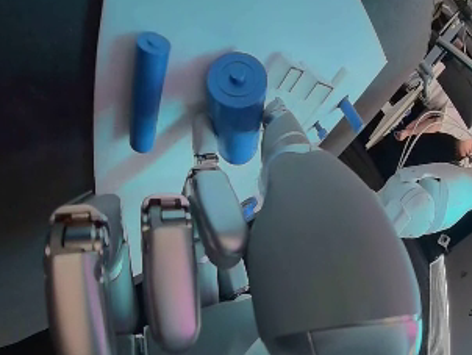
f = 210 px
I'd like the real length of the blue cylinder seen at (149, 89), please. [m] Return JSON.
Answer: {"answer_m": 0.051}
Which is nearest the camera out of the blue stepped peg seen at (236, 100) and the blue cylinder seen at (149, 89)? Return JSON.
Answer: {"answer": "blue cylinder"}
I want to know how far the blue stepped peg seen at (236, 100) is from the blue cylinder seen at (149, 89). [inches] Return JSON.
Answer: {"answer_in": 1.7}
